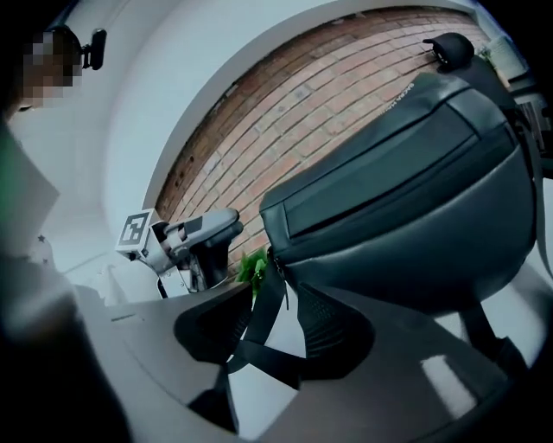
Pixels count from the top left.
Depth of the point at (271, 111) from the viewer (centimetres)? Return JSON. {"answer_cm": 39.5}
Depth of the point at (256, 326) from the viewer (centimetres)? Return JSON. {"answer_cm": 15.9}
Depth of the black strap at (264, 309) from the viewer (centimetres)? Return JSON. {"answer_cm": 16.5}
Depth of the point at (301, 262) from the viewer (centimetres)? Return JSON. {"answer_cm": 14.3}
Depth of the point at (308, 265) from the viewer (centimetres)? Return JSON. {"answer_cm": 13.4}
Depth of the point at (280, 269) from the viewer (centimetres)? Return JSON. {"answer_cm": 16.5}
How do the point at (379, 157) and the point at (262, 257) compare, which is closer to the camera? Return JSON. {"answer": "point at (379, 157)"}
